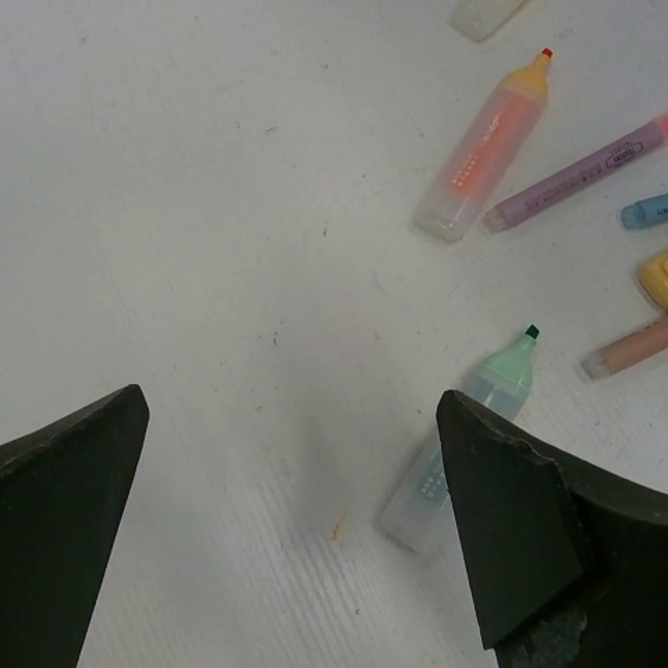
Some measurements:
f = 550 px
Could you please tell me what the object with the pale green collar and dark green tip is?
It is a green marker or highlighter with its tip exposed.
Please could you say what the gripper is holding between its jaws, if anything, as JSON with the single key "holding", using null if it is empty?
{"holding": null}
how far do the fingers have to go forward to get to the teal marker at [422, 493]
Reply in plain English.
The forward offset of the teal marker at [422, 493] from the gripper's fingertips along the gripper's pointing direction is 9 millimetres.
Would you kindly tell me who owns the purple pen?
I can't tell from the photo who owns the purple pen.
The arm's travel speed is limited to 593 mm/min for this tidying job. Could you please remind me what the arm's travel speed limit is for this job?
593 mm/min
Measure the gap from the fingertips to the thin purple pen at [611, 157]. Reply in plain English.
The gap from the gripper tips to the thin purple pen at [611, 157] is around 188 millimetres.
